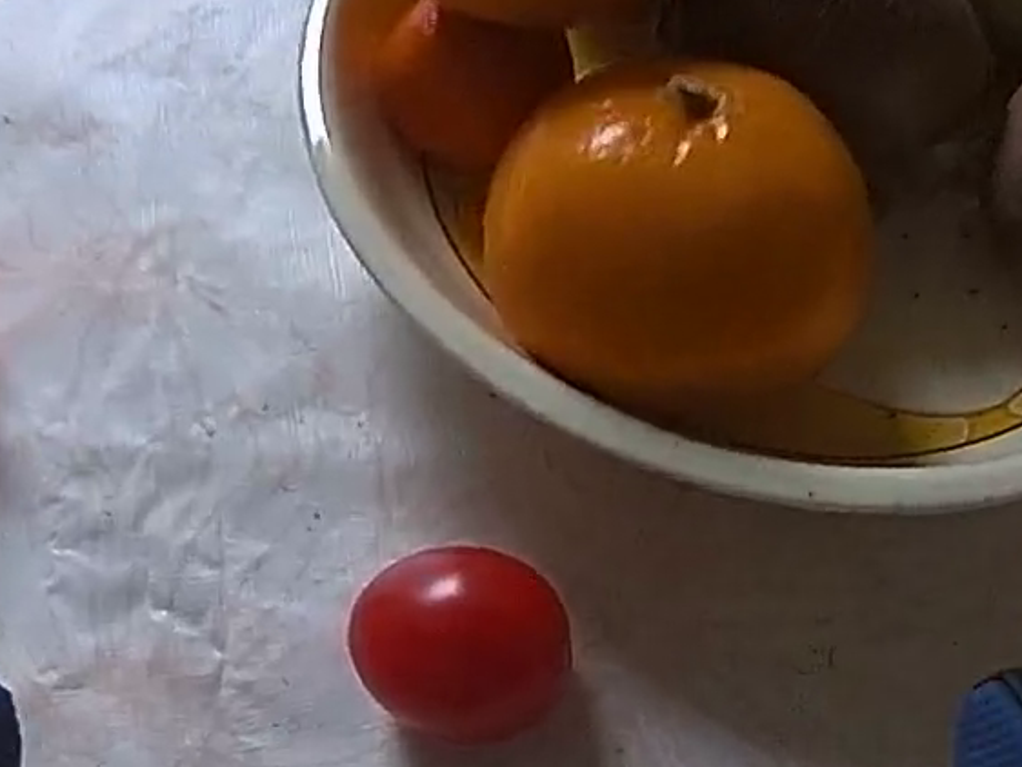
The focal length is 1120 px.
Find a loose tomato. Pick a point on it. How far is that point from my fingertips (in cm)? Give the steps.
Where the fingertips would meet: at (490, 670), depth ≈ 12.9 cm
Loose tomato: at (457, 638), depth ≈ 15.4 cm
Forward = object depth - fingertip depth = 15.4 - 12.9 = 2.5 cm
Right of the fingertips ≈ -0.4 cm
Down from the fingertips ≈ 0.2 cm
Distance = √(forward² + right² + down²) = √(2.5² + (-0.4)² + 0.2²) = 2.5 cm
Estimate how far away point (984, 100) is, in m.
0.191
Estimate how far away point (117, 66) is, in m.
0.256
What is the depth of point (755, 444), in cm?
17.6
